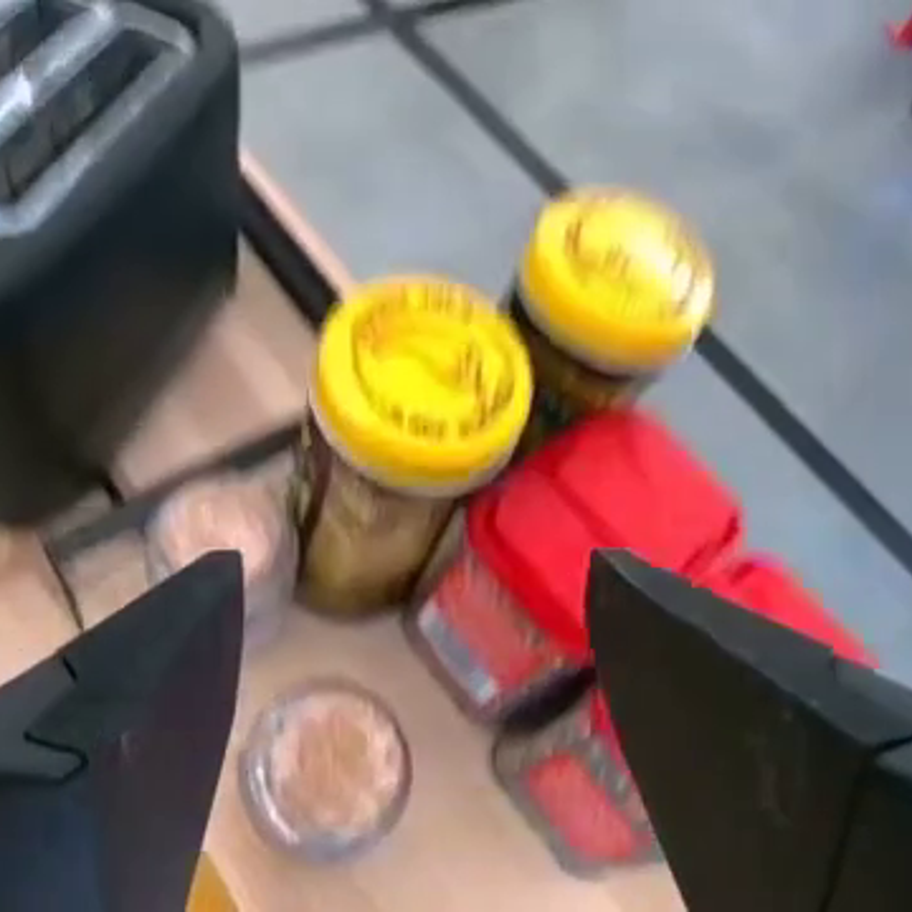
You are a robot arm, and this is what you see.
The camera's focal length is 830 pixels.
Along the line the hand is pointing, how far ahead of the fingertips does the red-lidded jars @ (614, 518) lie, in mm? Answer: 86 millimetres
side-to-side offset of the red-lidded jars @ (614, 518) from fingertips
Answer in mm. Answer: Right by 55 millimetres
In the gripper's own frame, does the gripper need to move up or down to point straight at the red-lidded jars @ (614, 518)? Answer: Down
